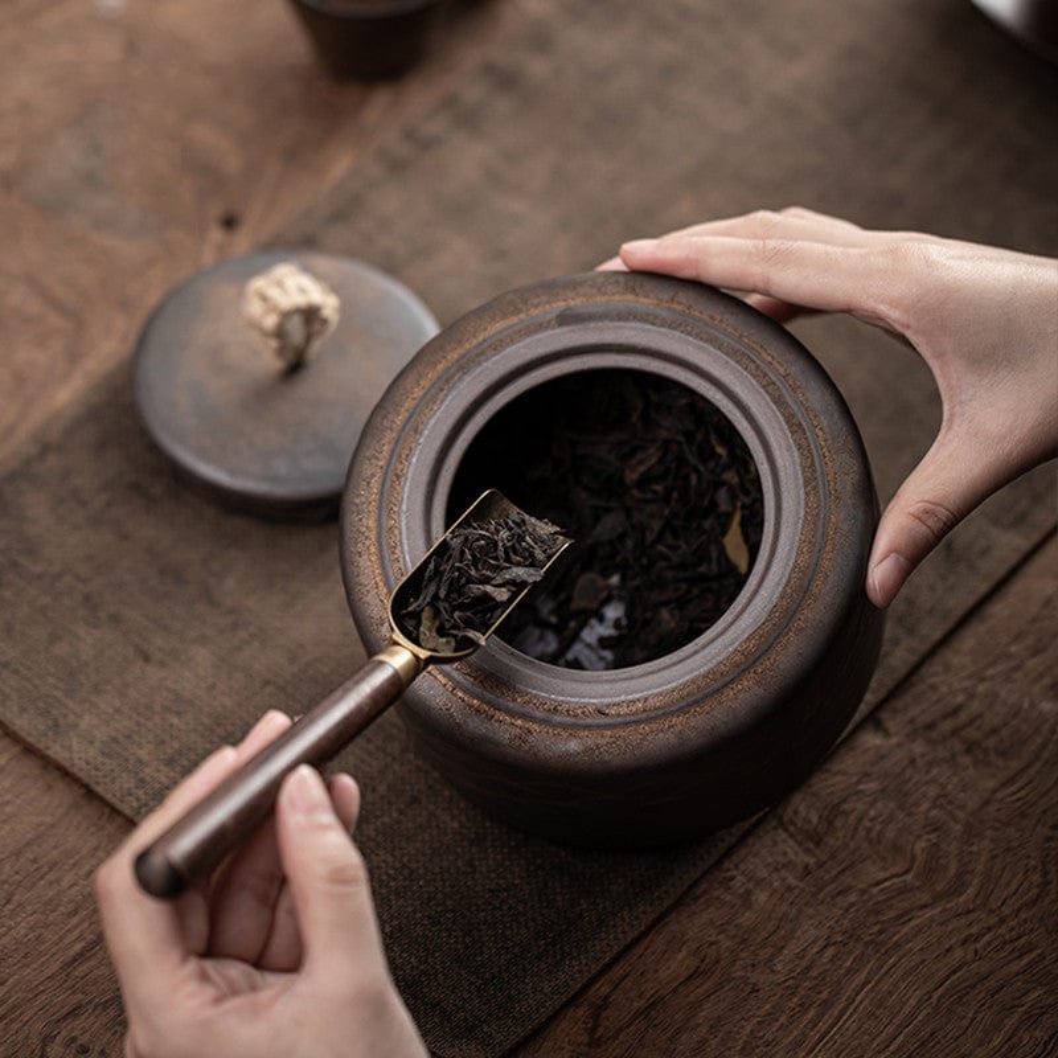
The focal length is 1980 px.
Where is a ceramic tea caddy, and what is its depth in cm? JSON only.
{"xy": [687, 693], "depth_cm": 50.0}
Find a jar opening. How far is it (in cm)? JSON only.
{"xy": [622, 512], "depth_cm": 60.2}
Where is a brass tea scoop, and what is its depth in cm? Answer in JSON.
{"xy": [359, 692], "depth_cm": 47.5}
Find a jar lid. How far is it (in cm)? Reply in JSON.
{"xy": [274, 374], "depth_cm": 66.3}
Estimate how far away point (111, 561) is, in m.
0.66
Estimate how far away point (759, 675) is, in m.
0.50
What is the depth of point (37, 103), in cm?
75.7
